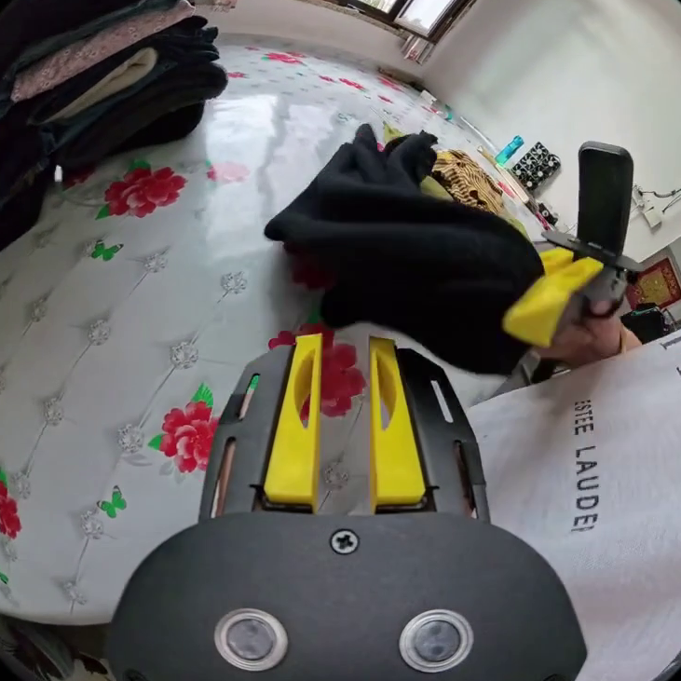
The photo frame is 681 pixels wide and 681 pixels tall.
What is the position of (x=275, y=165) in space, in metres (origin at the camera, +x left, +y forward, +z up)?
(0.117, 0.392, 0.308)

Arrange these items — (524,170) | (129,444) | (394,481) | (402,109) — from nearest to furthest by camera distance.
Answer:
(394,481) < (129,444) < (402,109) < (524,170)

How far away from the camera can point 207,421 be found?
0.225 metres

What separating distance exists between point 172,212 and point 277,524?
0.385 meters

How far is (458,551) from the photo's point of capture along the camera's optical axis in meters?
0.042

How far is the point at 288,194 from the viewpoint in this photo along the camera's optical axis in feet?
1.229

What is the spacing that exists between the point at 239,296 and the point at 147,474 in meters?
0.210

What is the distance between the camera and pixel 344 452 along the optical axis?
0.844ft

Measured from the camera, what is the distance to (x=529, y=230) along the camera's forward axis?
2.676ft

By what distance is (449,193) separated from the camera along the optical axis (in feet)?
1.790

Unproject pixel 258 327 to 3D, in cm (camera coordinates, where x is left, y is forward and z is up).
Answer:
(9.0, 28.0, 1.4)

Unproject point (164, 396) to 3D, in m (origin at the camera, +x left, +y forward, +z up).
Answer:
(0.171, 0.217, -0.054)

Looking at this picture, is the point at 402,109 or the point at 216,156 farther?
the point at 402,109

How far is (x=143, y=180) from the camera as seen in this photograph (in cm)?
28.4

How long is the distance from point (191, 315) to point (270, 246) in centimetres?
13.7

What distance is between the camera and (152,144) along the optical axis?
310 millimetres

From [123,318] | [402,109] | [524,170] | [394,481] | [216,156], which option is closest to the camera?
[394,481]

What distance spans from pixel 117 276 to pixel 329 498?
0.338 metres

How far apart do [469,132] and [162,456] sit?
6.185ft

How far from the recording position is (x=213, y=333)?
10.19 inches

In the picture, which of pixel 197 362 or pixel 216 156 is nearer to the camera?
pixel 197 362

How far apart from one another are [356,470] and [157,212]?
407 mm
